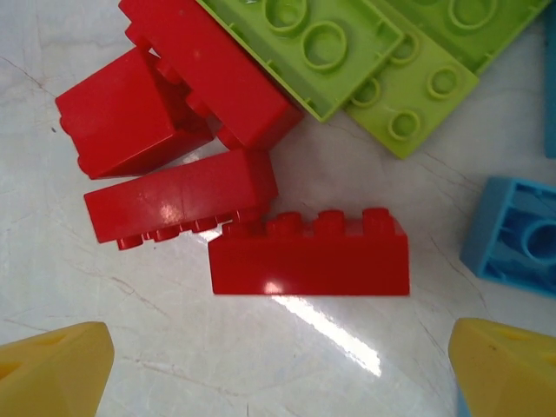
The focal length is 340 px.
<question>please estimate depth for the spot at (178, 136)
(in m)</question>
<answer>0.113</answer>
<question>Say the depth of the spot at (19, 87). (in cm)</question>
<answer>15.9</answer>
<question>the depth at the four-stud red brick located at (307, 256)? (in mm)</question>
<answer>107</answer>
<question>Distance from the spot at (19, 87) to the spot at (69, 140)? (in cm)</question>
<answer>3.6</answer>
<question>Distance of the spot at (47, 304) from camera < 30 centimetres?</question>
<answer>yes</answer>
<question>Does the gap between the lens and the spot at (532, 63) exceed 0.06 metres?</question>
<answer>yes</answer>
